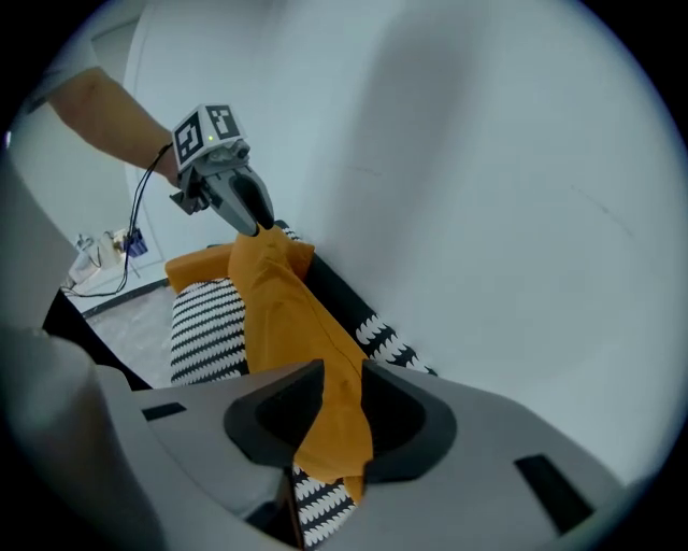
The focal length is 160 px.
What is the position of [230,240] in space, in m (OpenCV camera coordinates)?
(-1.012, -0.348, 1.281)

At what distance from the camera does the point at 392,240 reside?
1.055ft

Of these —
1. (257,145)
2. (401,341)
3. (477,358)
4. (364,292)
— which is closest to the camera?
(477,358)

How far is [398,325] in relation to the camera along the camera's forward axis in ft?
1.171

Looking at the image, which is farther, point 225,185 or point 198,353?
point 198,353

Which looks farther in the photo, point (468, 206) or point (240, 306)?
point (240, 306)

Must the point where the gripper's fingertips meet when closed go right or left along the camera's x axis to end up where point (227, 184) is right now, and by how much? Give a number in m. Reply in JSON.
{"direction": "left", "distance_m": 0.151}

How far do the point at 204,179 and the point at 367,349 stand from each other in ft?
1.393

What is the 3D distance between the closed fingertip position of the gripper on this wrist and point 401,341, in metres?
0.271

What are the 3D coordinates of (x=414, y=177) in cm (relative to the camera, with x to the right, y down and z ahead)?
(12.4, -17.6, 24.0)

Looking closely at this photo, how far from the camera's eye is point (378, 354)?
332mm

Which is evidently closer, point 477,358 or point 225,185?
point 225,185

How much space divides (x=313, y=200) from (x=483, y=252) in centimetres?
53.7

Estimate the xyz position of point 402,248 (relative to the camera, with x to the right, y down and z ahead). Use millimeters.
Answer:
(119, -61, 307)

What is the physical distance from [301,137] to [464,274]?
69.4cm

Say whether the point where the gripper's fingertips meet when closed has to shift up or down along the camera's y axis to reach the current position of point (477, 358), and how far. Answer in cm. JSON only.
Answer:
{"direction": "down", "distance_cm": 8.8}

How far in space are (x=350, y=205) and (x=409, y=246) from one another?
19.5 cm

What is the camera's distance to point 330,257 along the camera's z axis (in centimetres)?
54.1

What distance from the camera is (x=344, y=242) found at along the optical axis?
1.515ft

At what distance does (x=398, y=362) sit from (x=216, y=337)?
2.103ft

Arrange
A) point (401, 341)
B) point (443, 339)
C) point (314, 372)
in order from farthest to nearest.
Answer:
point (401, 341)
point (443, 339)
point (314, 372)

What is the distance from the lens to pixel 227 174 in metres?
0.178

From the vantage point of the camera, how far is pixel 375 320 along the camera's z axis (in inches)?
14.58

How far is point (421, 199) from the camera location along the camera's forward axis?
0.243m

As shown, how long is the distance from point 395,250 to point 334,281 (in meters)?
0.212

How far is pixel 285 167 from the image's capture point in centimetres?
68.5

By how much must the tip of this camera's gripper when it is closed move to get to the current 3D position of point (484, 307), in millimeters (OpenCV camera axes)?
(226, -9, 95)
